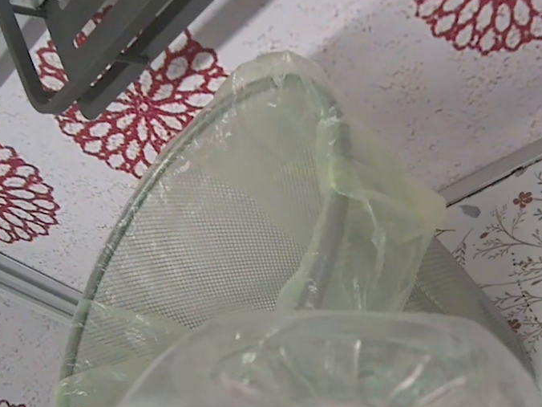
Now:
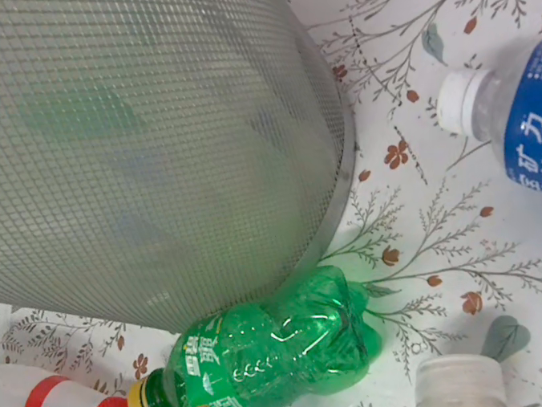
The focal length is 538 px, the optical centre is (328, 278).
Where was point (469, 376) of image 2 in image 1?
out of view
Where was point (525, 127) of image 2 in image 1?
out of view
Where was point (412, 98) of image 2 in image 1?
out of view
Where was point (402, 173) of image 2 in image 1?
out of view
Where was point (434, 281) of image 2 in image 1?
out of view
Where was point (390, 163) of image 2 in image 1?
out of view
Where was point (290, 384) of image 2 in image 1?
out of view
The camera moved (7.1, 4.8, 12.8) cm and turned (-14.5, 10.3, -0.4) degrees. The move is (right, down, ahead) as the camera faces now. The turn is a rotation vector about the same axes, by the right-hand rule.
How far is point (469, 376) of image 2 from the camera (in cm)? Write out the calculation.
Match in image 1: out of view, so can't triangulate
Depth by eye ≈ 23.9 cm
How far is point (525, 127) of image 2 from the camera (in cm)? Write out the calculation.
Match in image 1: out of view, so can't triangulate
Depth by eye ≈ 23.1 cm
